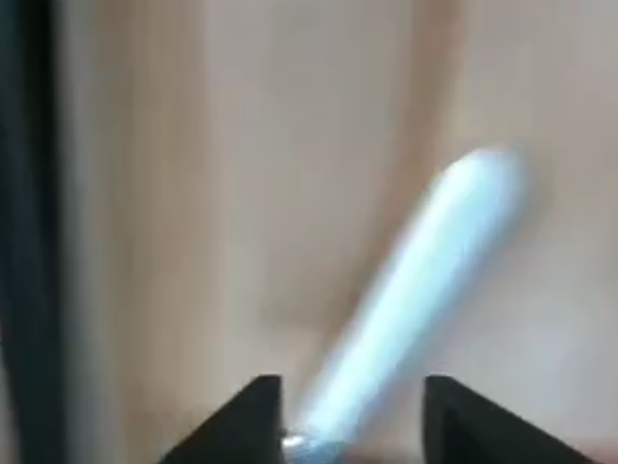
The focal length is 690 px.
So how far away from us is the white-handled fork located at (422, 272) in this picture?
Approximately 16.1 cm

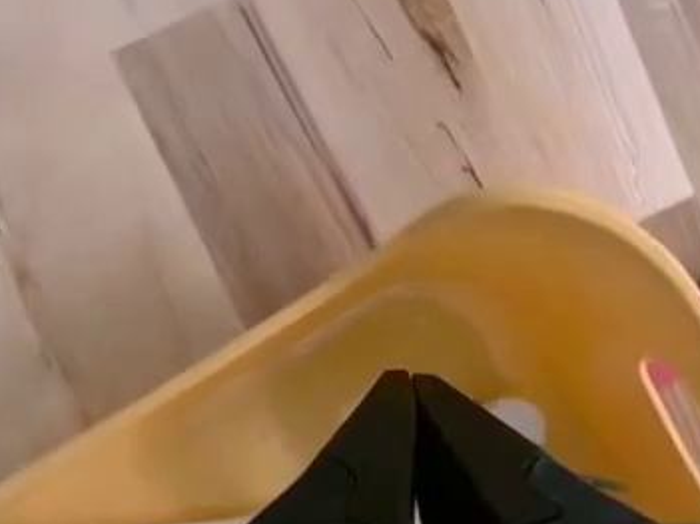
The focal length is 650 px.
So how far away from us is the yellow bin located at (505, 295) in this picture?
Approximately 16.9 cm

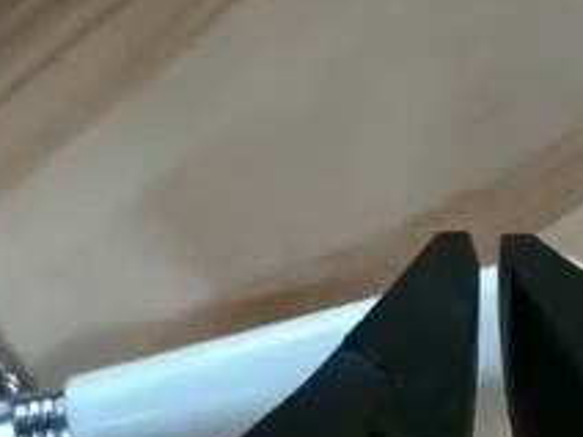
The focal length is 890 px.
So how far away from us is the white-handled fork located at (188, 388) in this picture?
Approximately 14.3 cm

